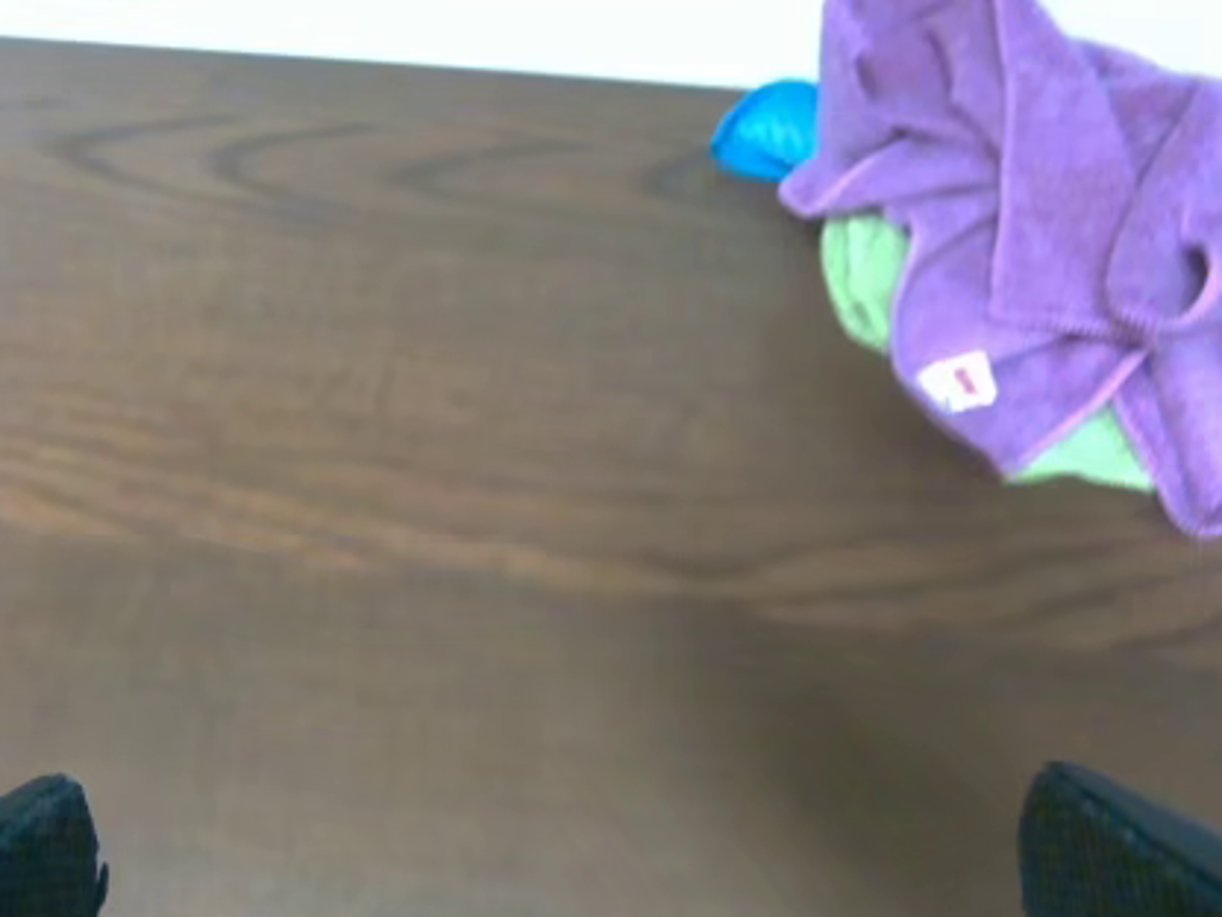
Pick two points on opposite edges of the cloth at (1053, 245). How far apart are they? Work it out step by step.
True size ≈ 17.3 cm
Edges: (978, 448), (1125, 54)
Apparent size = sqrt((1125 - 978)^2 + (448 - 54)^2) = 421 px
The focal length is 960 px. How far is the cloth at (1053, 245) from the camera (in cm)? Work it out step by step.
Depth = focal length * true size / apparent size = 960 * 17.3 / 421 = 39.4 cm
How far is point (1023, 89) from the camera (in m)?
0.380
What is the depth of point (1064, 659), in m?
0.363
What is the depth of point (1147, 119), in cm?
36.4
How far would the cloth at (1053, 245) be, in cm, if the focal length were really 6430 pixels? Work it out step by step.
Depth = focal length * true size / apparent size = 6430 * 17.3 / 421 = 264.2 cm
